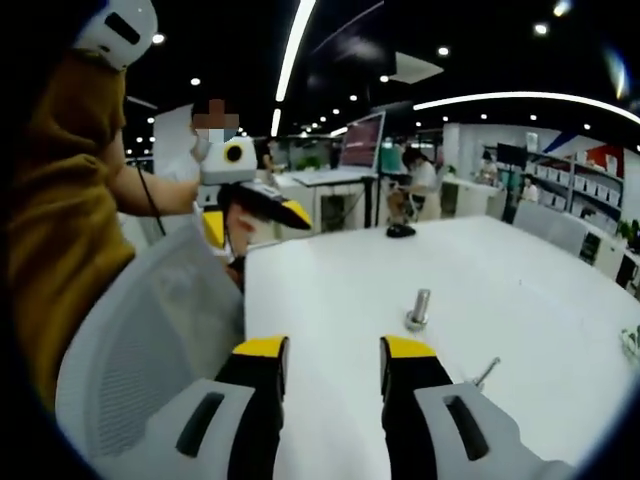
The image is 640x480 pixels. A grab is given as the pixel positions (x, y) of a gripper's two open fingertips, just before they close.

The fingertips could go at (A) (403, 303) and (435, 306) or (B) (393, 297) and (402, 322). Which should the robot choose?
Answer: A

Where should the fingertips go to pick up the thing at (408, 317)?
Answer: [[407, 303], [432, 309]]

